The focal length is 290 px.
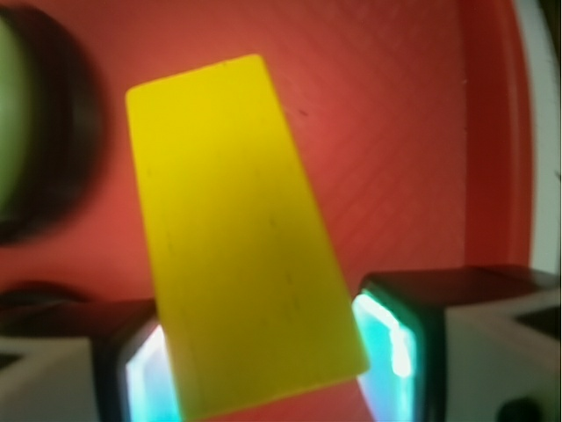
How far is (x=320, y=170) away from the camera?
0.107m

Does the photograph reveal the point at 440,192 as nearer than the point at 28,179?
No

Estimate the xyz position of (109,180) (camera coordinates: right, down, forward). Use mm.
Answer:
(-57, -13, 104)

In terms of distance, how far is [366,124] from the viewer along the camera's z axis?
105 mm

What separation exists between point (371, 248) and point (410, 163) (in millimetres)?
35

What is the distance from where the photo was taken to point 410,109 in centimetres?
10.5

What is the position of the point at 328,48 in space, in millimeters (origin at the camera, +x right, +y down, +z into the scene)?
(22, -59, 101)

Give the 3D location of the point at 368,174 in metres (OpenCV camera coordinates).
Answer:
(0.038, -0.015, 0.108)

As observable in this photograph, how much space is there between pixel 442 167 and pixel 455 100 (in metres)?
0.026

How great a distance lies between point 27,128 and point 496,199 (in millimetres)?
155

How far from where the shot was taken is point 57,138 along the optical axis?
0.268 ft

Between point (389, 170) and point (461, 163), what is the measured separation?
0.030 m

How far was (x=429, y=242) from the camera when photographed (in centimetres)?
11.4

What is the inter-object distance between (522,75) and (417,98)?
0.038 meters

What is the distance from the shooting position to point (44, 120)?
2.99 inches

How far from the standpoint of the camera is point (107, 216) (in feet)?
0.349

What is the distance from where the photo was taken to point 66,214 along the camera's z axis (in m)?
0.102

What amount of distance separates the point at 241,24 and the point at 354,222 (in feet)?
0.272

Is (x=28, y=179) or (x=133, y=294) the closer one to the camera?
(x=28, y=179)

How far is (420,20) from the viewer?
3.94 inches
